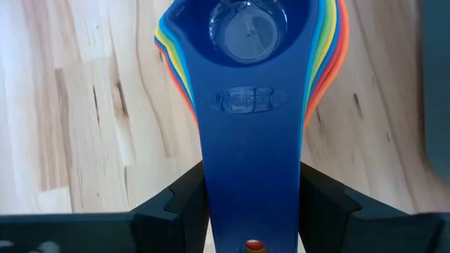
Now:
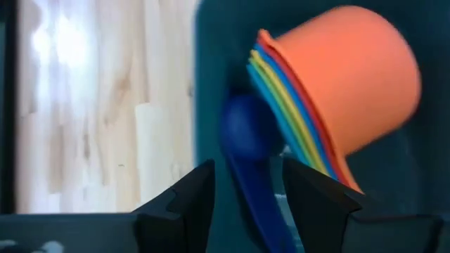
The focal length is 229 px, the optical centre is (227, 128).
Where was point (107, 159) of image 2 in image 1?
[170, 109]
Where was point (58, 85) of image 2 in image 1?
out of view
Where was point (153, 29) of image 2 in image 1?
out of view
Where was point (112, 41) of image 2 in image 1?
out of view
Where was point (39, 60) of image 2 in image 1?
out of view
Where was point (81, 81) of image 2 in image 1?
out of view
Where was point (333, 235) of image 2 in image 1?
on the gripper
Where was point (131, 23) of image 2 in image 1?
out of view
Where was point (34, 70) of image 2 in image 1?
out of view
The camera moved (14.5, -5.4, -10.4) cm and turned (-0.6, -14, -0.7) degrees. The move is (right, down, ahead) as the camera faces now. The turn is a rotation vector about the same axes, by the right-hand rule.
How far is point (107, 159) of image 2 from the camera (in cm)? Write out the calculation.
Same point in image 1: (170, 109)
Lens distortion: small
With the camera's turn undone = (170, 109) rotated by (0.6, 14, 0.7) degrees = (227, 107)
Disparity in x = 227 - 107 = 120 px
Pixels from centre = 227 - 227 = 0 px
Depth = (focal length × move right - pixels from centre × move ahead) / disparity = (229 × 14.5 - 0 × (-10.4)) / 120 = (3320.5 - 0) / 120 = 3320.5 / 120 = 27.7 cm
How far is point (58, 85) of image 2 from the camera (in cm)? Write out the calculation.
Same point in image 1: out of view, so can't triangulate
Estimated depth ≈ 32.8 cm
